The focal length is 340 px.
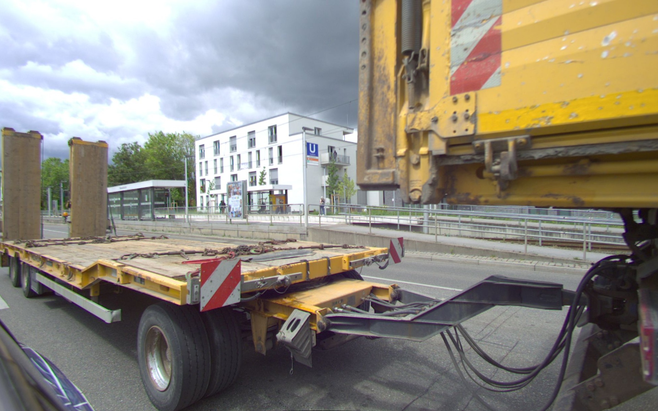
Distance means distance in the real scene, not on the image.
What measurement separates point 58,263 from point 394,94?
4900mm

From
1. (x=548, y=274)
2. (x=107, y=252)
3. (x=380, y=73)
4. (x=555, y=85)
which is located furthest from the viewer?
(x=548, y=274)

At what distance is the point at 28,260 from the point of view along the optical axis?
18.5ft

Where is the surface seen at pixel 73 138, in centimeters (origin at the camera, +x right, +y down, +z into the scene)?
(-689, -175, 941)

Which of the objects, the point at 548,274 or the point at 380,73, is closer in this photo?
the point at 380,73

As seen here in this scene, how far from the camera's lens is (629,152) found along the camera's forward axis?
23770 millimetres

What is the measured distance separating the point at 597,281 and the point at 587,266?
715mm

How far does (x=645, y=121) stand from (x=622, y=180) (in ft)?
13.2

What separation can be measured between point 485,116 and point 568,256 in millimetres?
9306

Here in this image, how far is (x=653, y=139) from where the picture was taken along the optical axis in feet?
75.5

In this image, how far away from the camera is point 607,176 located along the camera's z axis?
2459cm

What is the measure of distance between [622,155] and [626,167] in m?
0.82

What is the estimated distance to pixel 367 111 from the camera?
1.22 m

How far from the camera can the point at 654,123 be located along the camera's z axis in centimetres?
2305

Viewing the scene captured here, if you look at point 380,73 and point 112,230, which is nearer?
point 380,73

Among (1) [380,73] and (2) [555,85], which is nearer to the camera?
(1) [380,73]

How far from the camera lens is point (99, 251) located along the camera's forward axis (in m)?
5.45

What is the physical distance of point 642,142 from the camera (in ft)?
77.2

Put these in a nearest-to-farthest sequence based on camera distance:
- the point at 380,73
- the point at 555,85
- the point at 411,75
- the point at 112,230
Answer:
the point at 411,75
the point at 380,73
the point at 555,85
the point at 112,230

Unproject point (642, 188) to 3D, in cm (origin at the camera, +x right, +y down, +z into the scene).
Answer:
(2176, -106, 2339)

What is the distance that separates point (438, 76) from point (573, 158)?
3118cm

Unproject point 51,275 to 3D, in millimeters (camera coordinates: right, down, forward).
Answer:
(-4223, 1076, 5300)

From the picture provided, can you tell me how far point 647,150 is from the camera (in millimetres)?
26864
